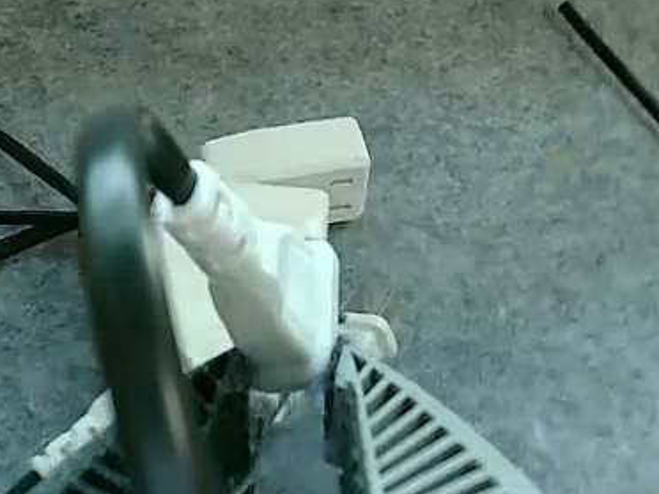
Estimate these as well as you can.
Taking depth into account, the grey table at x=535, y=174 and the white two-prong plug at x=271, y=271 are 0.18 meters apart.
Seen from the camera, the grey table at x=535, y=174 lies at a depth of 0.28 meters.
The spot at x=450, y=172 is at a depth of 0.27 meters.
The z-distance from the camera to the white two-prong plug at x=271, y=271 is 0.12 meters.
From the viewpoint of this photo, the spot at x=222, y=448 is 0.11 meters away.
